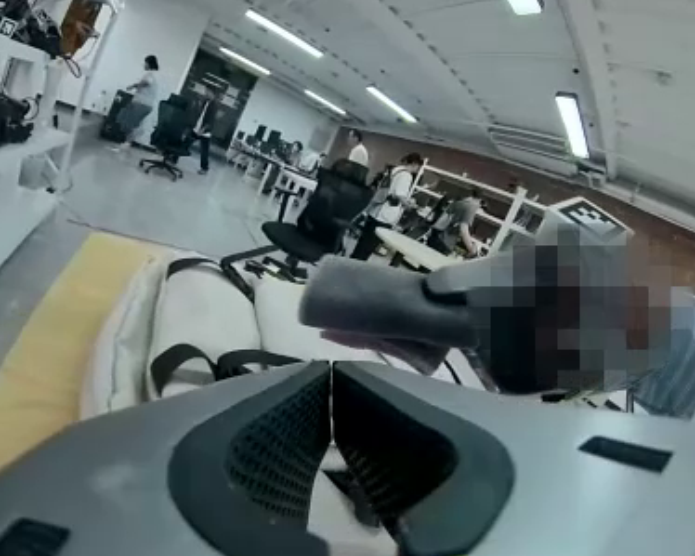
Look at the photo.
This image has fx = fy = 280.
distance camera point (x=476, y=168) Around 4.4 m.
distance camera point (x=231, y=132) Around 4.5 m.
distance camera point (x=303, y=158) Around 4.6 m.
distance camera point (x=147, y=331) Around 0.2 m.
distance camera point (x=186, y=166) Around 4.2 m.
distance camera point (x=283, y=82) Around 4.4 m.
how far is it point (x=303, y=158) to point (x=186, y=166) Around 2.1 m.
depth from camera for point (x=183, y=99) Around 3.2 m.
